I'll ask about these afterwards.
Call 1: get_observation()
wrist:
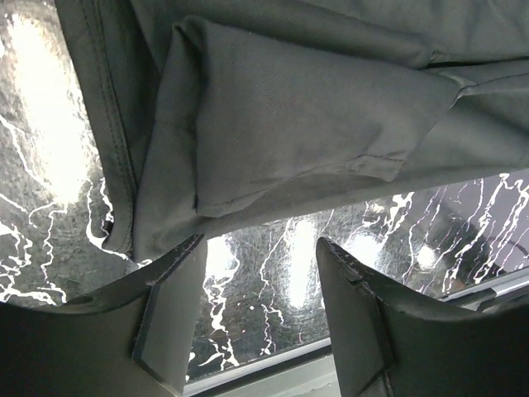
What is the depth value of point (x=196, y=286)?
12.9 centimetres
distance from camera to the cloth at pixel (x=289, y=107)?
15.1 centimetres
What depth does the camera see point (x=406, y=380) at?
6.2 centimetres
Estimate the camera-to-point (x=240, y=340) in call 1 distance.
29.5 centimetres
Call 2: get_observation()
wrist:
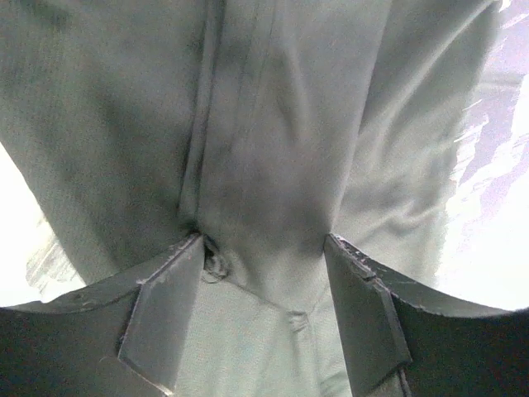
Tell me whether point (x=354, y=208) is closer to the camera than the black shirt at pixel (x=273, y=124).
No
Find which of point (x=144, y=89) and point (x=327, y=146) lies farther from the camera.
Point (x=327, y=146)
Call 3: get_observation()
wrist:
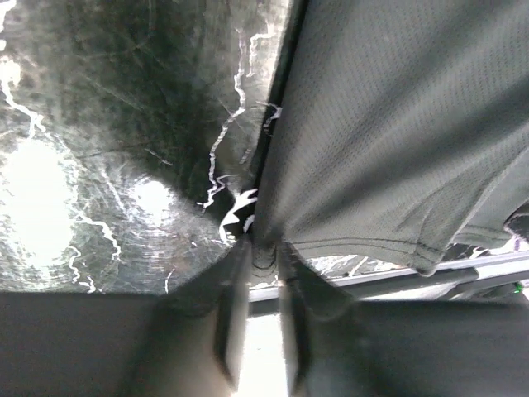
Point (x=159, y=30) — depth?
7.4 centimetres
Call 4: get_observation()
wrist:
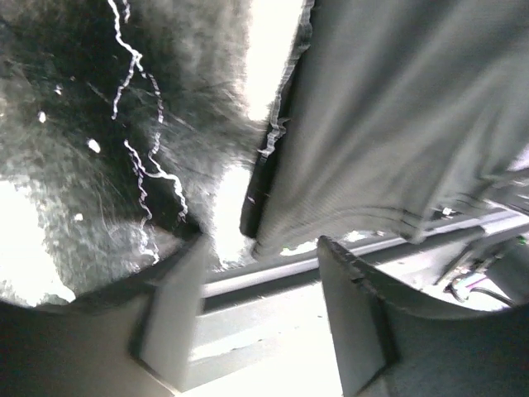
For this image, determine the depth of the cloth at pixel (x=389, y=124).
15.4 centimetres
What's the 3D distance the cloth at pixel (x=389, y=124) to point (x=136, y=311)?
13.5 centimetres
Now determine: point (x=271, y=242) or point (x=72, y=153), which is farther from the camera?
Point (x=271, y=242)
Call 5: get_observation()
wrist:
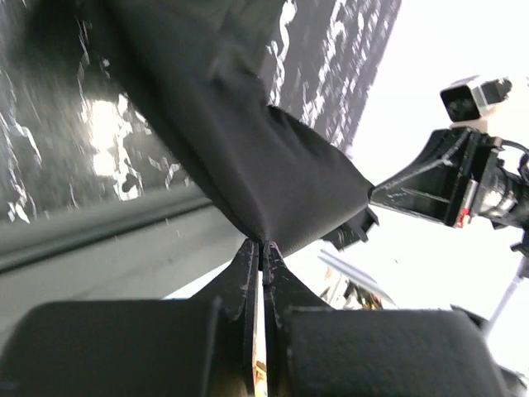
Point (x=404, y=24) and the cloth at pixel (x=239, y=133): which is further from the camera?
Point (x=404, y=24)
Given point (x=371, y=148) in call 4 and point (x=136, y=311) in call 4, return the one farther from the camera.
Point (x=371, y=148) in call 4
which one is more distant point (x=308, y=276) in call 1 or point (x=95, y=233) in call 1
Point (x=308, y=276) in call 1
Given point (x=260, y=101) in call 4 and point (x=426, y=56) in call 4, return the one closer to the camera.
Point (x=260, y=101) in call 4
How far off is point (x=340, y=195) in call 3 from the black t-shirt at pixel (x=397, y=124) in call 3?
3.8 centimetres
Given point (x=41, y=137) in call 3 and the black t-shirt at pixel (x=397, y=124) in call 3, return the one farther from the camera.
The black t-shirt at pixel (x=397, y=124) in call 3
